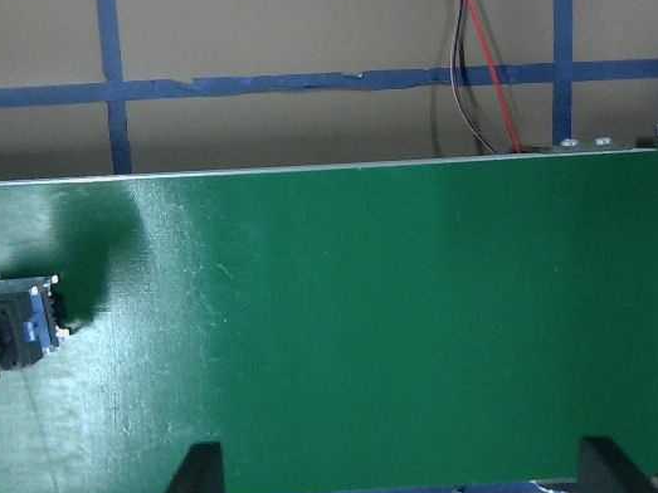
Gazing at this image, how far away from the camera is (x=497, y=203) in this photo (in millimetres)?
245

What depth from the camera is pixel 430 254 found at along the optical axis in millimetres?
250

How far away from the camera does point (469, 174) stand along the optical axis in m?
0.24

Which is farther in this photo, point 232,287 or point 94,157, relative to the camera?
point 94,157

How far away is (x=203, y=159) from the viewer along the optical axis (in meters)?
0.32

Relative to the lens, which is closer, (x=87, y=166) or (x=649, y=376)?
(x=649, y=376)

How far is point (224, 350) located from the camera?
25.9 centimetres

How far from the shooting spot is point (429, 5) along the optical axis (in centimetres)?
30.1

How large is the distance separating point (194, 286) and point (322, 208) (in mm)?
65

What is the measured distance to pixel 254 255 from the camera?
0.828 feet

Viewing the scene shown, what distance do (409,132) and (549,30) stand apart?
0.292 feet

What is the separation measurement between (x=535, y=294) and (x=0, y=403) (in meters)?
0.24

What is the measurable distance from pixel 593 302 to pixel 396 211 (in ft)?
0.31

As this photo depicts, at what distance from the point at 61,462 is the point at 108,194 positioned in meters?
0.12

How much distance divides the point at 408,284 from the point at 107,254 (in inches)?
5.11

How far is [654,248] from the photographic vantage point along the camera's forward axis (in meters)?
0.24

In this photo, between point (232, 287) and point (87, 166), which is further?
point (87, 166)

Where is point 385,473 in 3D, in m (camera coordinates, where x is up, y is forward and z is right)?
(-0.104, 0.267, 0.026)

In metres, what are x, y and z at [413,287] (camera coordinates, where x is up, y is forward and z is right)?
(-0.018, 0.252, 0.037)

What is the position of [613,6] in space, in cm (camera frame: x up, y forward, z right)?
(12.4, 29.6, 14.7)

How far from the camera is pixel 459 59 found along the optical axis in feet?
1.00
